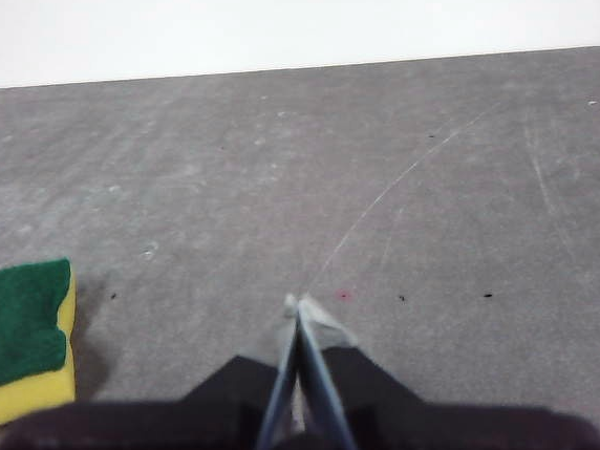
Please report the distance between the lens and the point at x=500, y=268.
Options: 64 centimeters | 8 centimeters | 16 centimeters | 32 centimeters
32 centimeters

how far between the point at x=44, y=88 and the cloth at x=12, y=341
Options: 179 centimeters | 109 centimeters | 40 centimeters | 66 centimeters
66 centimeters

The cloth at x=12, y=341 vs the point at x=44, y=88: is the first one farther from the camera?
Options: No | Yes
No

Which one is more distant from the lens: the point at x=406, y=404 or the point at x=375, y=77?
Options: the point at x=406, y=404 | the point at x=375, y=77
the point at x=375, y=77

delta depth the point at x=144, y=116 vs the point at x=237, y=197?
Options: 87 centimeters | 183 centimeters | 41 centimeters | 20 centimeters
20 centimeters

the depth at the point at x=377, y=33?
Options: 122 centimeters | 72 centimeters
72 centimeters

